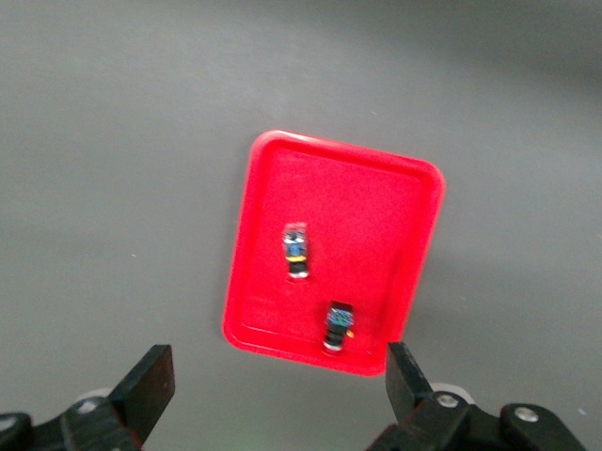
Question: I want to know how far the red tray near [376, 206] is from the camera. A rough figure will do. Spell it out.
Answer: fifty-three centimetres

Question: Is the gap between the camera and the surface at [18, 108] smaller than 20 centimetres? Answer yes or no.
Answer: no

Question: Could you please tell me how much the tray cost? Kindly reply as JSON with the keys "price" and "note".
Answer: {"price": null, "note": "I'm sorry, but the price of the tray can't be determined from the photo."}

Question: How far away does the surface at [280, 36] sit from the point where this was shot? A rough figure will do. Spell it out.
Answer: forty-eight centimetres

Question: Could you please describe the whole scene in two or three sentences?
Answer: A red tray with rounded corners rests at a slight tilt on a smooth grey surface, seen from above. Inside it are two small, slightly blurry objects with blue, black and white parts, which look like toy figures. Two black gripper fingers reach in from the bottom left and bottom right of the view.

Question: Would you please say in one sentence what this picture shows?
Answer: The picture shows a red tray holding two small, figure-like objects on a plain grey surface, with black gripper parts at the bottom edge.

